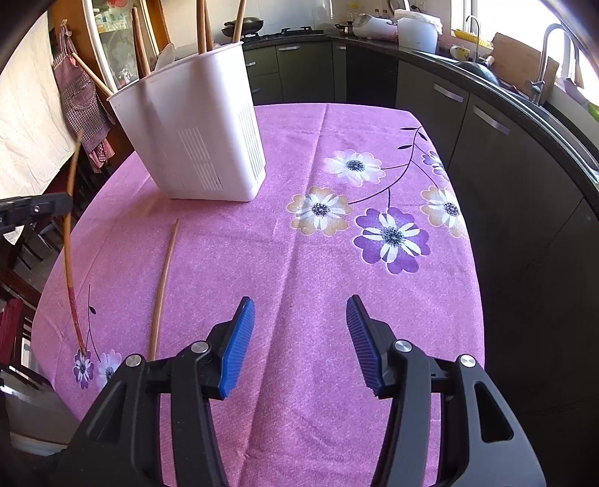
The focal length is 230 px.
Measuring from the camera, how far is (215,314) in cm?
17.0

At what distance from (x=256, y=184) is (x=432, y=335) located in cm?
21.5

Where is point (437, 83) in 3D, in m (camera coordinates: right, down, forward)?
(0.438, -0.510, 0.482)

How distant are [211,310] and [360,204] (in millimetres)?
169

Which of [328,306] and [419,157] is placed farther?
[419,157]

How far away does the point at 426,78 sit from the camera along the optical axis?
0.523m

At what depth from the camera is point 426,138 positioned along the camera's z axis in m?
0.289

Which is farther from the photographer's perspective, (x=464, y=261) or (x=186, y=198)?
(x=186, y=198)

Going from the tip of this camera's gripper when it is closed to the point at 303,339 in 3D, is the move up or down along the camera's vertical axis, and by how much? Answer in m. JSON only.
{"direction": "down", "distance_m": 0.029}

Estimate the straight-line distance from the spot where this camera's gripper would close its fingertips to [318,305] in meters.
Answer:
0.041

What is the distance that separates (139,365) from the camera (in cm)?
6.1

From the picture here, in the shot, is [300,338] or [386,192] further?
[386,192]

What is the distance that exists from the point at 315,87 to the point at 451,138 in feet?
4.279

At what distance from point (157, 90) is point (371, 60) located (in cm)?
112.9

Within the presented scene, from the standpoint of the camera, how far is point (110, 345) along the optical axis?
155 mm

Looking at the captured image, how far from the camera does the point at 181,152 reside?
0.617 ft

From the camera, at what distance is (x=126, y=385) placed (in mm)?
51

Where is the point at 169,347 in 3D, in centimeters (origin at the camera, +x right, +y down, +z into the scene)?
(-10.6, 8.2, 15.5)

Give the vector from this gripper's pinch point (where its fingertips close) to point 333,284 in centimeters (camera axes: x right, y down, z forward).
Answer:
(2.7, -0.8, 4.7)

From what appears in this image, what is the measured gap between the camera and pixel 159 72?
0.372 ft

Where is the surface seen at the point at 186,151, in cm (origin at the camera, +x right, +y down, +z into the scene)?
(-10.5, -9.0, 18.6)

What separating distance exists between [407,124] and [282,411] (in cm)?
42.0

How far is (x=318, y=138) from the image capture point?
0.994 feet

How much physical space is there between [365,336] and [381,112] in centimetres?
40.6

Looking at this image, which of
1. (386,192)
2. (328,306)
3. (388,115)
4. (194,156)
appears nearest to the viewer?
(328,306)

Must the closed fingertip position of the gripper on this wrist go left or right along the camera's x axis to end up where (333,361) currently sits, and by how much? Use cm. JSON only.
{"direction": "right", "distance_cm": 2.3}

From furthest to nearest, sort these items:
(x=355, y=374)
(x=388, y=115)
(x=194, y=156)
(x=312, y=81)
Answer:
(x=312, y=81), (x=388, y=115), (x=194, y=156), (x=355, y=374)
